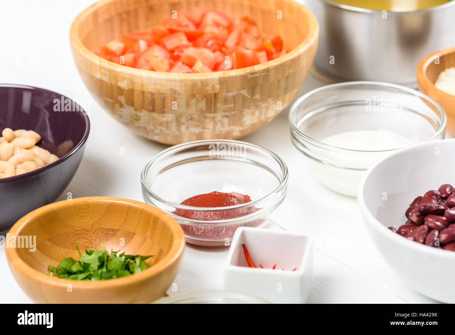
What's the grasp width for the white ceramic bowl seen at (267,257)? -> Around 5.4 cm.
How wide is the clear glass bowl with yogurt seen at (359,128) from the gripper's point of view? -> Around 12.4 cm.
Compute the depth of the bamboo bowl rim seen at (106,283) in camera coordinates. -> Around 47.2 cm.
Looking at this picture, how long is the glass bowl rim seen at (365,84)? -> Around 12.1 cm.
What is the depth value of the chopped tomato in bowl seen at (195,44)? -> Around 70.7 cm.
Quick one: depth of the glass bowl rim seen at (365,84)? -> Around 68.1 cm.
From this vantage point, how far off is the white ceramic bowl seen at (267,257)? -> Around 53.2 cm.
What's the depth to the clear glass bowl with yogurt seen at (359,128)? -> Around 68.4 cm.
